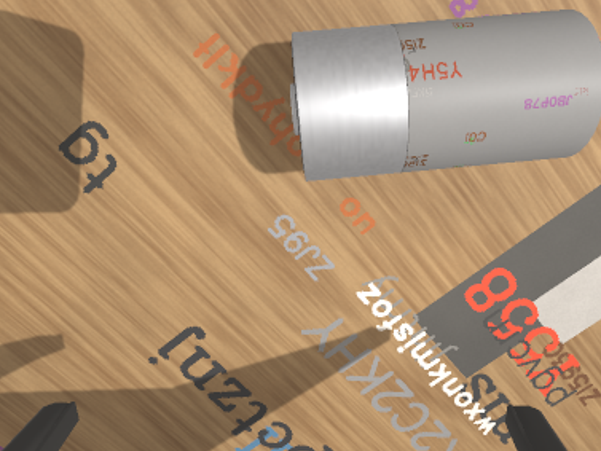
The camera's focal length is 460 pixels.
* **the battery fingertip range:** 7.4 cm
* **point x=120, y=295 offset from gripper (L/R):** 5.3 cm to the left
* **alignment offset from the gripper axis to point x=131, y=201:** 4.6 cm to the left, then 3.3 cm up
